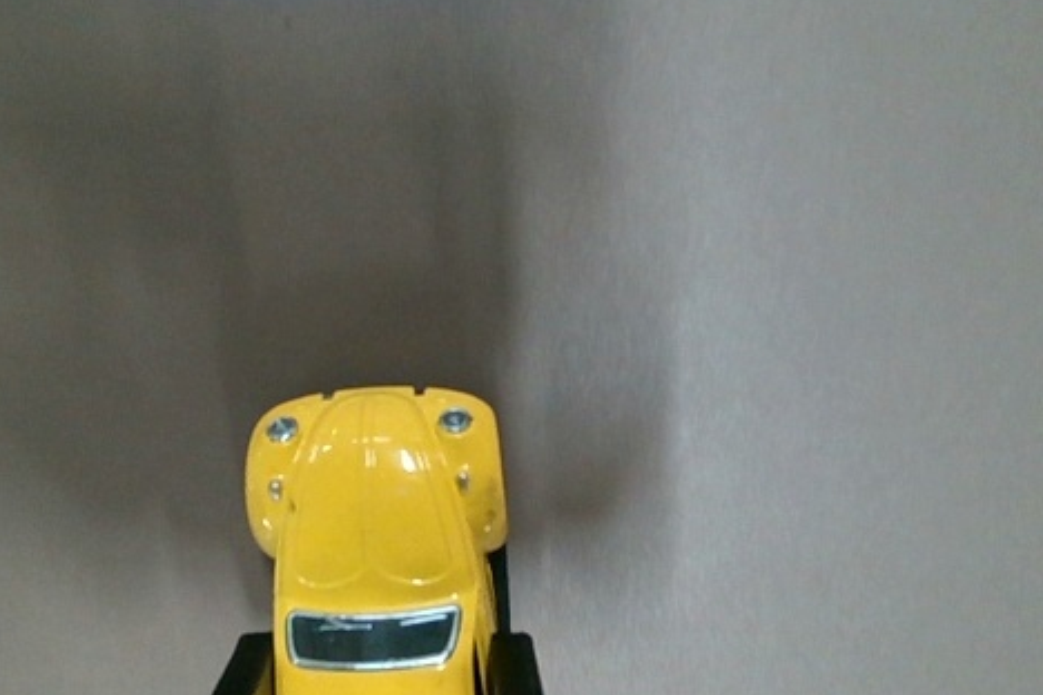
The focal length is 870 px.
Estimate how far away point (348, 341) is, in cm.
16.7
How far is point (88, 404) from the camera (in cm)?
16.8
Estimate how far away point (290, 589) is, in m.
0.14
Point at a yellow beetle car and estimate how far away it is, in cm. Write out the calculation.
Location: (377, 513)
Edges: (275, 639), (489, 639)
Size in pixels = 489 - 275 = 214 px
True size ≈ 3.4 cm
Distance = focal length · true size / size in pixels = 870 · 3.4 / 214 = 13.8 cm
